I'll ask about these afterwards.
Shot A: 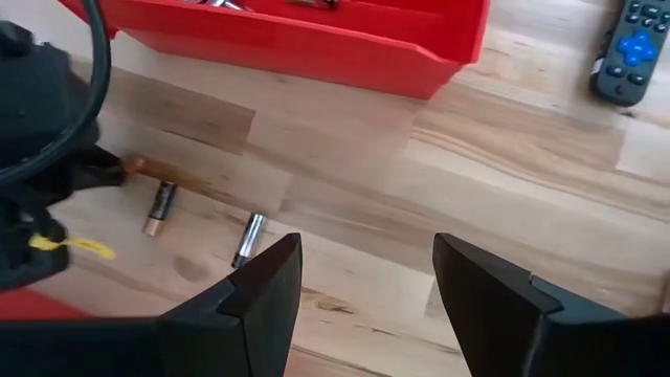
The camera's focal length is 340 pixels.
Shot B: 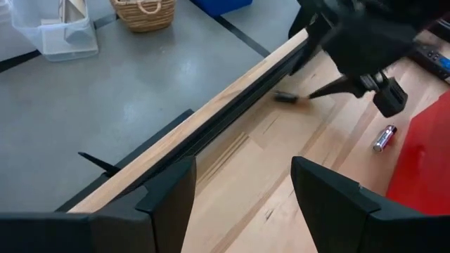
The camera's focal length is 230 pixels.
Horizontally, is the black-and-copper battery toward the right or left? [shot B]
Right

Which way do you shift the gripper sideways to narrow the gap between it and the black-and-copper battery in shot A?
Left

